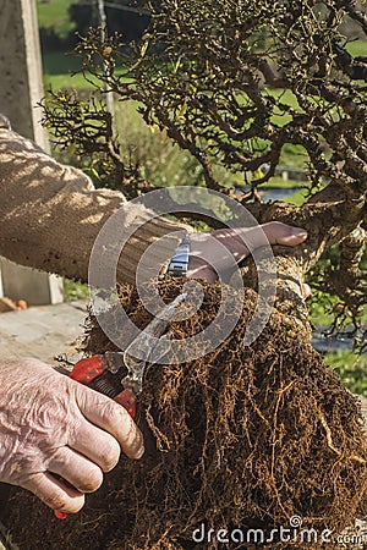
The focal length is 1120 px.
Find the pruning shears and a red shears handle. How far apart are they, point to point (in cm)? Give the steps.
Pruning shears: at (129, 362), depth ≈ 85.8 cm
Red shears handle: at (87, 377), depth ≈ 87.6 cm
Difference in the image plane ≈ 3.6 cm
Depth difference = 87.6 - 85.8 = 1.8 cm
Straight-line distance = √(difference in the image plane² + depth difference²) = √(3.6² + 1.8²) = 4.0 cm
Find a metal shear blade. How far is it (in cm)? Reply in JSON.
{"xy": [149, 346], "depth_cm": 85.6}
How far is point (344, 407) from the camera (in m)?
0.85
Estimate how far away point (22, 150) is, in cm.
123.3
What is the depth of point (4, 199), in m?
1.21
